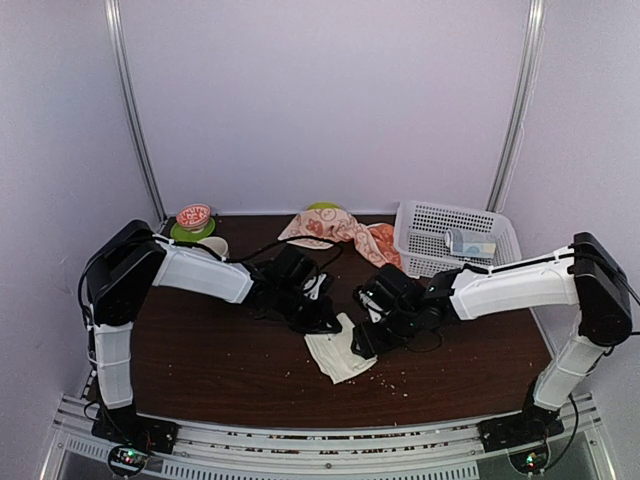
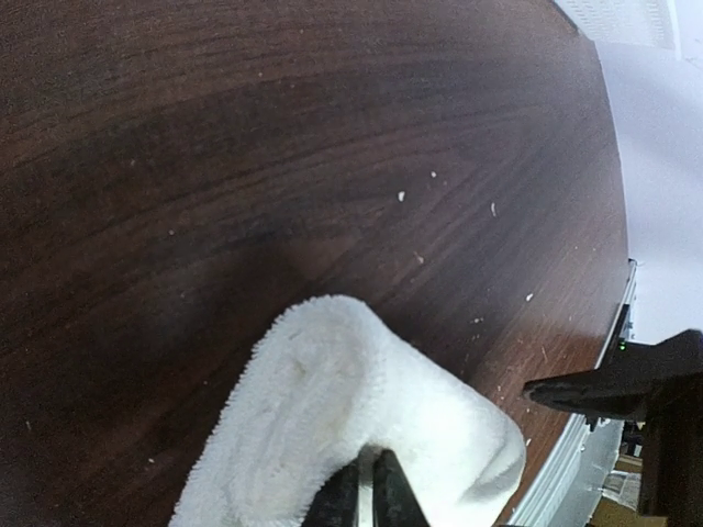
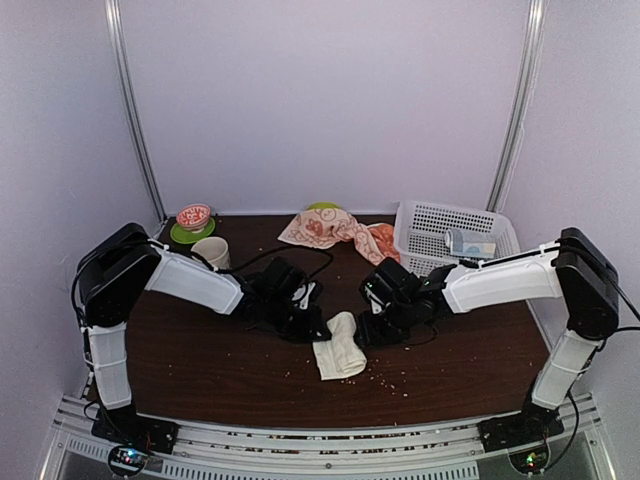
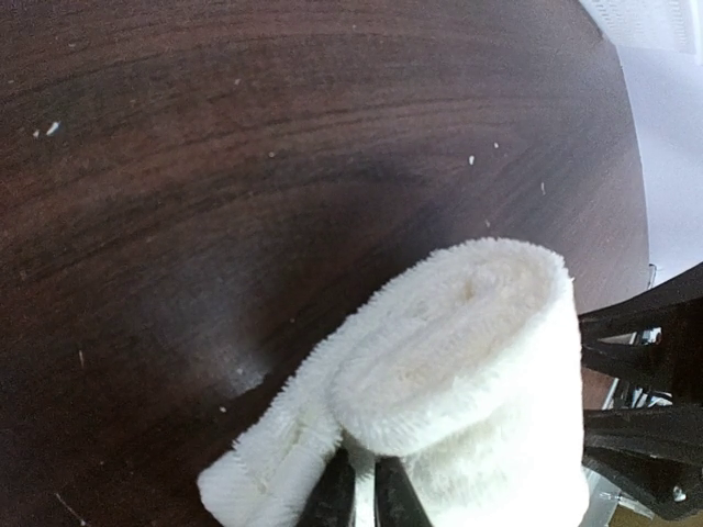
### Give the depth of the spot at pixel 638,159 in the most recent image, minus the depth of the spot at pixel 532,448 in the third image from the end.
142 millimeters.

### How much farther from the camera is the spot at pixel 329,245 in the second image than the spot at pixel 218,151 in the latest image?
39 millimeters.

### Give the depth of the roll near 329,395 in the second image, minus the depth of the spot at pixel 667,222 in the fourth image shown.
-352 millimeters.

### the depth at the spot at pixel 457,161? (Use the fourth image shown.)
125 millimeters.

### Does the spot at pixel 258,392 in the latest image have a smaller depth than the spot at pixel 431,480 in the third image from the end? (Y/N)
Y.

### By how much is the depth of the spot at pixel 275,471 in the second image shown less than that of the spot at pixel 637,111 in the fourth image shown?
302 millimeters.

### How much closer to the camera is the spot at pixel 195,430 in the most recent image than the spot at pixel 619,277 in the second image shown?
346 millimeters.

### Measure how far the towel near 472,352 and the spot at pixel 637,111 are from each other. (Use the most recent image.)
533 millimeters.

